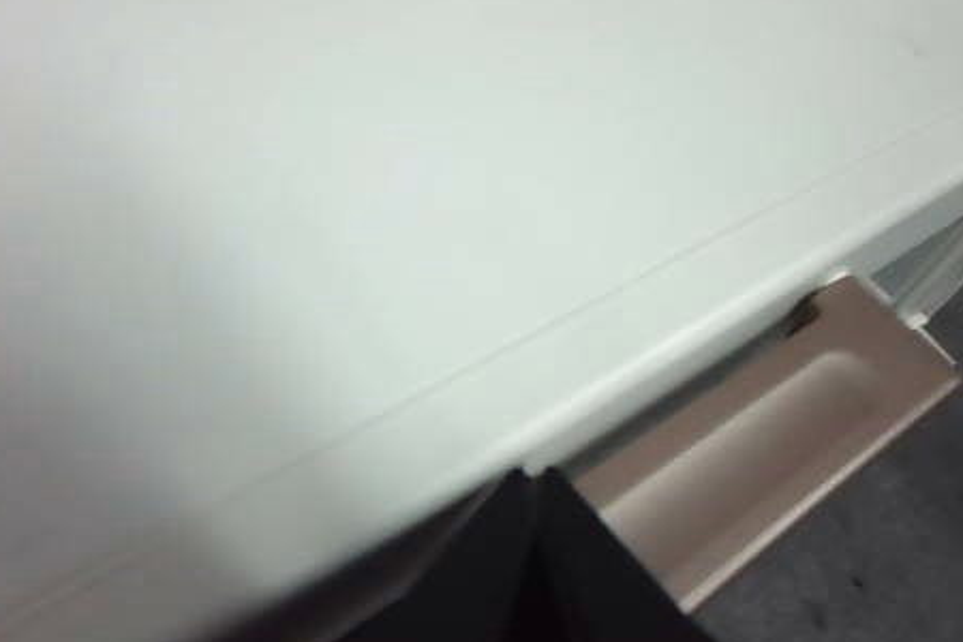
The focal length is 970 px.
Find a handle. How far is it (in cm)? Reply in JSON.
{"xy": [777, 433], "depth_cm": 14.7}
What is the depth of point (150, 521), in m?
0.109
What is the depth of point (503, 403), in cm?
12.7
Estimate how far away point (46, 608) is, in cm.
10.1
